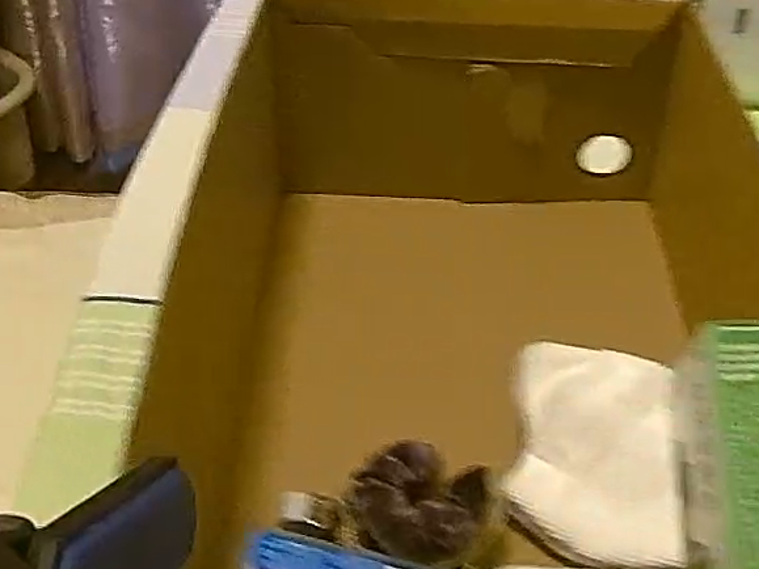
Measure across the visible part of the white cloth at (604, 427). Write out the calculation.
Real size ≈ 8.7 cm
Endpoints: (588, 568), (614, 351)
Size in pixels = √((614 - 588)² + (568 - 351)²) = 219 px
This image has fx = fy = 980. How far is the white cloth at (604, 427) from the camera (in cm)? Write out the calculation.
Distance = focal length · real size / size in pixels = 980 · 8.7 / 219 = 38.9 cm
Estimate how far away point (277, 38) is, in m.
0.48
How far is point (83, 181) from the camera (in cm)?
174.7
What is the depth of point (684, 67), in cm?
47.7
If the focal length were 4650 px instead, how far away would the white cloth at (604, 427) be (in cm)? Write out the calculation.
Distance = focal length · real size / size in pixels = 4650 · 8.7 / 219 = 184.7 cm
